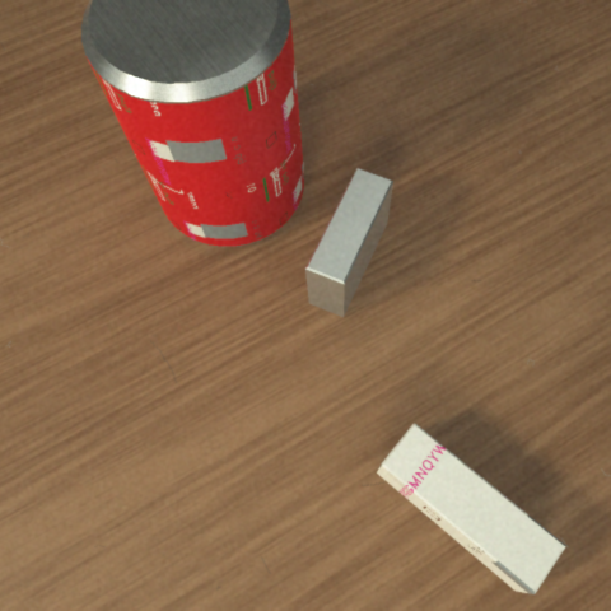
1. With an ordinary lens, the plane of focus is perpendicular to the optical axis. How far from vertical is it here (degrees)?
67
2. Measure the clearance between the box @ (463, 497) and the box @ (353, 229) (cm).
6.1
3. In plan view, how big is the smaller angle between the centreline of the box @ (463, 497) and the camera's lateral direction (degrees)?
41
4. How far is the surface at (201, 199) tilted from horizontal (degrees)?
90
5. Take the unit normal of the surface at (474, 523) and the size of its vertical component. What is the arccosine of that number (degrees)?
0
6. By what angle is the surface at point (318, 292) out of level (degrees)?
90
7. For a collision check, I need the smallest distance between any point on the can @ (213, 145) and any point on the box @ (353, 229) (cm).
2.6
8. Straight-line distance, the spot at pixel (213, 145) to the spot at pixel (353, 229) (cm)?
6.9
